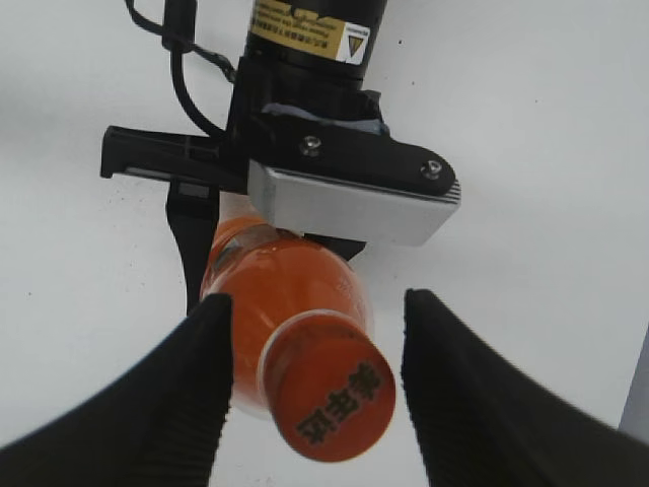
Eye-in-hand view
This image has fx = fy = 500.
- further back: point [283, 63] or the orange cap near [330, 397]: Point [283, 63]
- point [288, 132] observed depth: 16.1 centimetres
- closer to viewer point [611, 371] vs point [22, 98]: Point [22, 98]
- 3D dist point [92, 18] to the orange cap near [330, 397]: 28.7 centimetres
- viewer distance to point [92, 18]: 30.2 centimetres
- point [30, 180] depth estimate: 30.3 centimetres
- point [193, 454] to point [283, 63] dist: 16.0 centimetres
